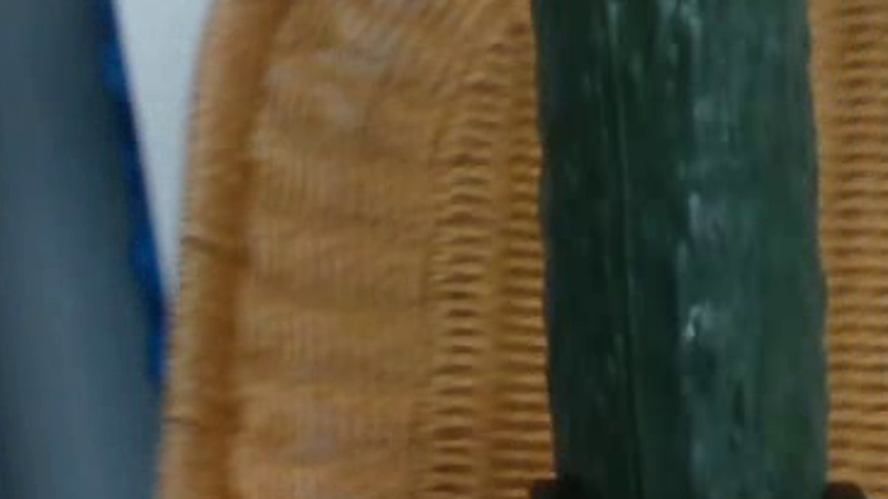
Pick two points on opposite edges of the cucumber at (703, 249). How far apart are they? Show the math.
Real size ≈ 3.0 cm
Opposite edges: (545, 257), (817, 244)
Size in the image = √((817 − 545)² + (257 − 244)²) = 272 px
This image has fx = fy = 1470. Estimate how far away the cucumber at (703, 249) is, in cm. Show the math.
Depth = focal length × real size ÷ size in the image = 1470 × 3.0 ÷ 272 = 16.2 cm
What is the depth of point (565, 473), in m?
0.167
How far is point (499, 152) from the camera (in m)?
0.428
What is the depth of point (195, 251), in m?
0.381
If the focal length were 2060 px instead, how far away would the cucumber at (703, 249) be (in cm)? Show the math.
Depth = focal length × real size ÷ size in the image = 2060 × 3.0 ÷ 272 = 22.7 cm
